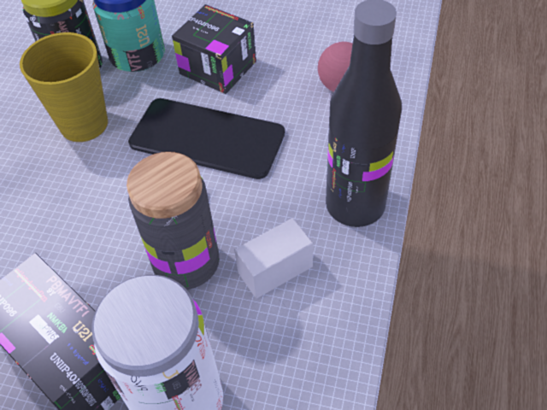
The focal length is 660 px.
Operator: From the camera, how far is the jar located at column 173, row 218? Report lengths in inches. Roughly is fine.
Robot: 21
Operator: Relative to the camera, is the bottle located at column 364, row 121 nearer than the box located at column 214, row 48? (yes/no)
Robot: Yes
Operator: Checking: how far is the bottle located at column 364, row 121 from the box located at column 214, row 48? Report lengths in inches. Roughly is fine.
Robot: 10
Operator: Between the block located at column 274, row 257 and the spot at column 150, row 178, how far is it? Report lengths in inches. Roughly is fine.
Robot: 5
Operator: Could you figure out which of the spot at column 47, row 3 and the block located at column 274, row 257 is farther away?
Robot: spot at column 47, row 3
Operator: Q: distance between the jar located at column 173, row 218 and the spot at column 544, row 172? Report lengths in inches. Roughly is fine.
Robot: 53
Operator: Tell me the distance from the viewpoint to the spot at column 17, row 339. Report lengths in inches. Roughly is fine.
Robot: 20
Operator: When you look at this photo, can you tell me which of the two, the spot at column 179, row 225 or the spot at column 544, row 172, is positioned farther away from the camera that took it?
Robot: spot at column 544, row 172
